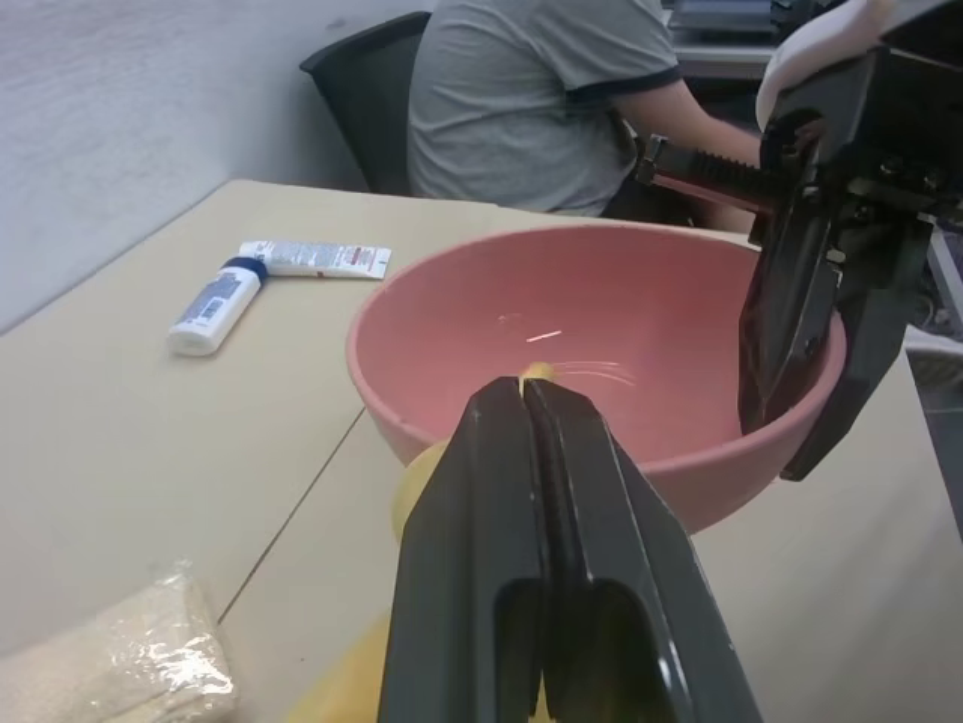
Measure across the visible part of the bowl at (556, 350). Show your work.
True span ≈ 13.7 cm
Edges: (366, 304), (818, 413)
Span in pixels = √((818 − 366)² + (413 − 304)²) = 465 px
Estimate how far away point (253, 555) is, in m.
0.342
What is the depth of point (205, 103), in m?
0.737
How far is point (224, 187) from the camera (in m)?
0.790
